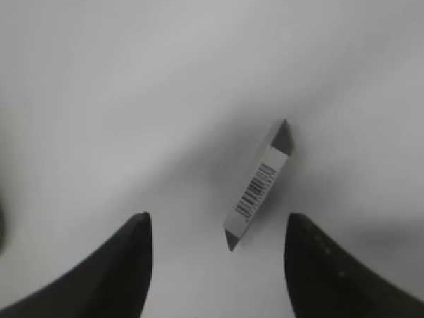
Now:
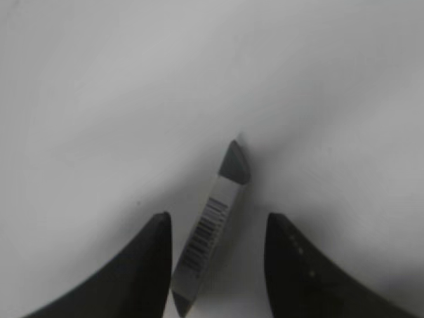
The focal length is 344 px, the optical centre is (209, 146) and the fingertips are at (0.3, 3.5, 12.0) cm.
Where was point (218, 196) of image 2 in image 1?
[268, 163]
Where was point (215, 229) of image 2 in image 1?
[264, 188]
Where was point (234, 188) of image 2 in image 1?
[283, 158]
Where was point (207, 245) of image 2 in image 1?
[256, 199]
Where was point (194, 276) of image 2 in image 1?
[244, 220]
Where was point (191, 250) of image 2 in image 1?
[243, 201]
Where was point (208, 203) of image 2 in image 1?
[259, 167]
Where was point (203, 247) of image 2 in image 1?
[253, 200]
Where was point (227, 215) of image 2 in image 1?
[275, 177]
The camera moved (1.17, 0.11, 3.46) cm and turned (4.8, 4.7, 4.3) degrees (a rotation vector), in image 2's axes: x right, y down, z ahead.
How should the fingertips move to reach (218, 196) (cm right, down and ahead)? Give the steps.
Same point in image 1: (268, 163)
Lens distortion: small
With the camera's turn undone = (268, 163) rotated by (-4.8, -4.7, -4.3) degrees = (242, 188)
Shift in x = 242 - 218 = 24 px
Pixels from centre = 242 - 209 = 33 px
Depth = (focal length · move right - pixels from centre · move ahead) / shift = (344 · 1.17 - 33 · 3.46) / 24 = (402.48 - 114.18) / 24 = 288.3 / 24 = 12.0 cm
Right of the camera = (x - centre x) · depth / focal length = (218 - 209) · 12.0 / 344 = 0.3 cm
Down from the camera = (y - centre y) · depth / focal length = (196 - 146) · 12.0 / 344 = 1.7 cm
From the fingertips = (right, down, depth) - fingertips = (0.3, 1.7, 12.0) - (0.3, 3.5, 12.0) = (0.0, -1.8, 0.0) cm
Between the fingers? maybe
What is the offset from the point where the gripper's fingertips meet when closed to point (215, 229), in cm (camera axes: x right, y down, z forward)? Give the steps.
Same point in image 1: (264, 188)
Lens distortion: small
With the camera's turn undone = (264, 188) rotated by (-4.8, -4.7, -4.3) degrees = (240, 214)
Shift in x = 240 - 215 = 25 px
Pixels from centre = 240 - 209 = 31 px
Depth = (focal length · move right - pixels from centre · move ahead) / shift = (344 · 1.17 - 31 · 3.46) / 25 = (402.48 - 107.26) / 25 = 295.22 / 25 = 11.8 cm
Right of the camera = (x - centre x) · depth / focal length = (215 - 209) · 11.8 / 344 = 0.2 cm
Down from the camera = (y - centre y) · depth / focal length = (229 - 146) · 11.8 / 344 = 2.8 cm
From the fingertips = (right, down, depth) - fingertips = (0.2, 2.8, 11.8) - (0.3, 3.5, 12.0) = (-0.1, -0.7, -0.2) cm
Between the fingers? yes
